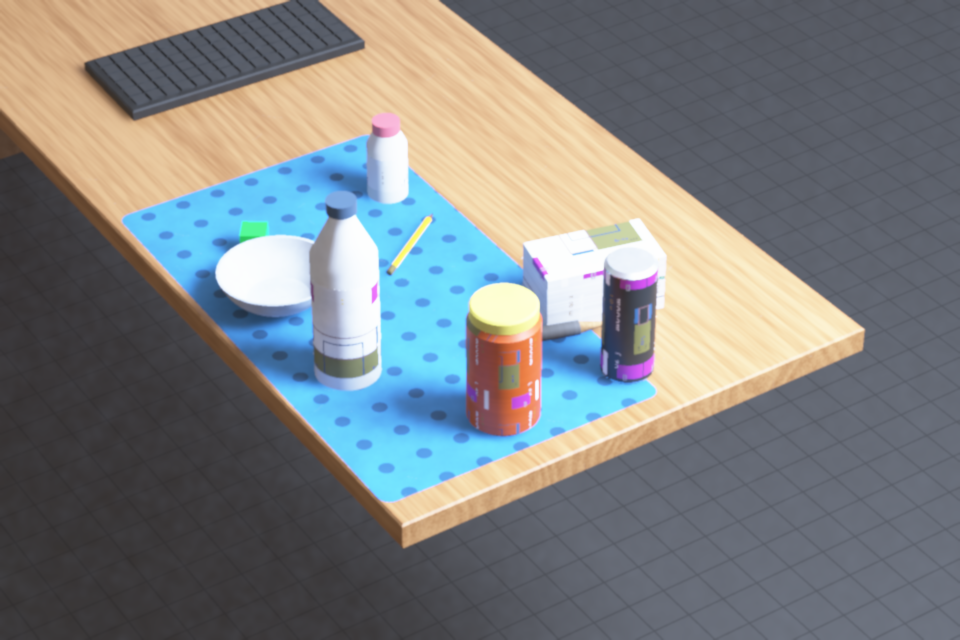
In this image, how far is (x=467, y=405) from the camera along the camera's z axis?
2.571m

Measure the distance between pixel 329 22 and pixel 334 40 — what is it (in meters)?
0.042

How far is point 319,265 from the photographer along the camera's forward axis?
2.547m

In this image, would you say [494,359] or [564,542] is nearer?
[494,359]

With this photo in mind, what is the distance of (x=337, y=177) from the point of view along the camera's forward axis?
9.612ft

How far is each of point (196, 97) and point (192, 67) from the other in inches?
2.06

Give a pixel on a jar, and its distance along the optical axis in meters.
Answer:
(503, 360), 2.505 meters

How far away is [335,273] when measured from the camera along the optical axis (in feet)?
8.338

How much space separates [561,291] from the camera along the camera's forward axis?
105.25 inches

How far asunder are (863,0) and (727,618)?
1.561 metres

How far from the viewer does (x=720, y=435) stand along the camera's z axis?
11.750 ft

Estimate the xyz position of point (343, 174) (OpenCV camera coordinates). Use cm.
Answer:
(-15.0, -16.0, 293.4)

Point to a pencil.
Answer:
(409, 246)

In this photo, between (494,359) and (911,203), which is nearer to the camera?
(494,359)

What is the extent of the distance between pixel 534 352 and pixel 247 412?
116.9cm

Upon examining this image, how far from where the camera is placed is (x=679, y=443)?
140.47 inches

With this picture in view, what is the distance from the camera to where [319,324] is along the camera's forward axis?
259.0 cm

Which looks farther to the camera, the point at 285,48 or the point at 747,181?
the point at 747,181

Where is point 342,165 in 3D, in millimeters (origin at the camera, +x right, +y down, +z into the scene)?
(-152, -170, 2949)
